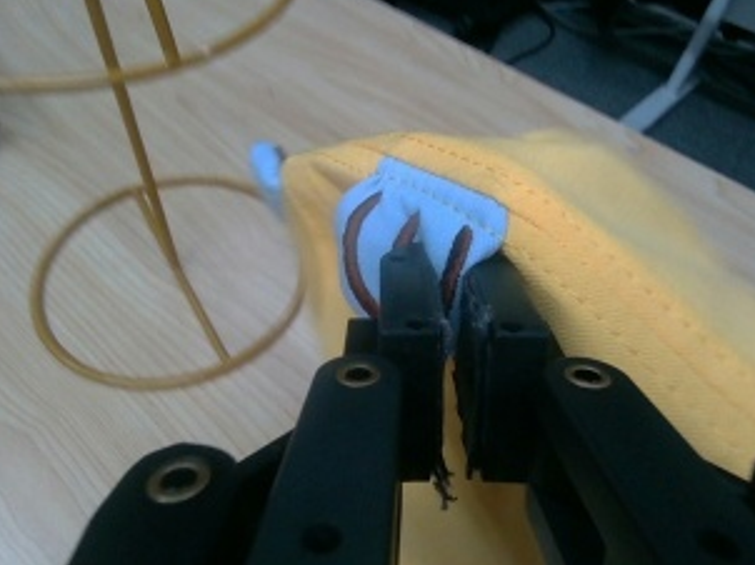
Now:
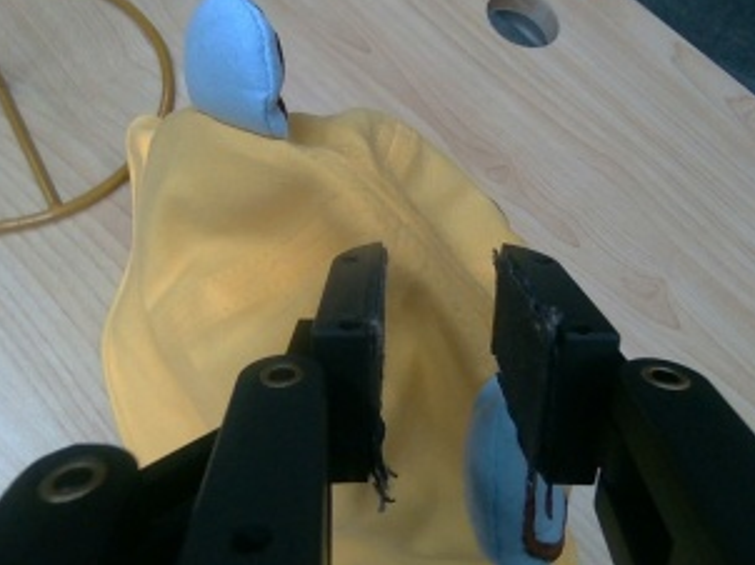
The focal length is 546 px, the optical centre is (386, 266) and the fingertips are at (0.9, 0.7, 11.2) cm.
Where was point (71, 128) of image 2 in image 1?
[232, 296]
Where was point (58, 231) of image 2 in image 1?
[229, 381]
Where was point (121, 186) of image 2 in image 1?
[276, 339]
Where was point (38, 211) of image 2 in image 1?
[211, 364]
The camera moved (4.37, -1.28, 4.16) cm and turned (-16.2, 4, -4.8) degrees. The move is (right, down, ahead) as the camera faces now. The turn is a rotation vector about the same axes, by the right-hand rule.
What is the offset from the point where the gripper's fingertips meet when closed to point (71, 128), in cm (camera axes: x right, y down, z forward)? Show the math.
Same point in image 1: (232, 296)
Lens distortion: small
Corrected for the turn = (232, 296) rotated by (16.2, -4, 4.8) degrees = (189, 123)
Disparity in x = 189 - 71 = 118 px
Pixels from centre = 189 - 386 = -197 px
Depth = (focal length * move right - pixels from centre * move ahead) / disparity = (546 * 4.37 - (-197) * 4.16) / 118 = (2386.02 - (-819.52)) / 118 = 3205.54 / 118 = 27.2 cm
Right of the camera ≈ -15.9 cm
Down from the camera ≈ -7.0 cm
From the fingertips = (right, down, depth) - fingertips = (-15.9, -7.0, 27.2) - (0.9, 0.7, 11.2) = (-16.8, -7.7, 16.0) cm
If I closed now, would that point be between the fingertips? no
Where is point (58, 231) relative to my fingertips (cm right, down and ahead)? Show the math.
Same point in image 1: (229, 381)
Lens distortion: small
Corrected for the turn = (229, 381) rotated by (16.2, -4, 4.8) degrees = (187, 211)
Disparity in x = 187 - 58 = 129 px
Pixels from centre = 187 - 386 = -199 px
Depth = (focal length * move right - pixels from centre * move ahead) / disparity = (546 * 4.37 - (-199) * 4.16) / 129 = (2386.02 - (-827.84)) / 129 = 3213.86 / 129 = 24.9 cm
Right of the camera ≈ -15.1 cm
Down from the camera ≈ -1.6 cm
From the fingertips = (right, down, depth) - fingertips = (-15.1, -1.6, 24.9) - (0.9, 0.7, 11.2) = (-16.0, -2.3, 13.7) cm
If I closed now, would that point be between the fingertips? no
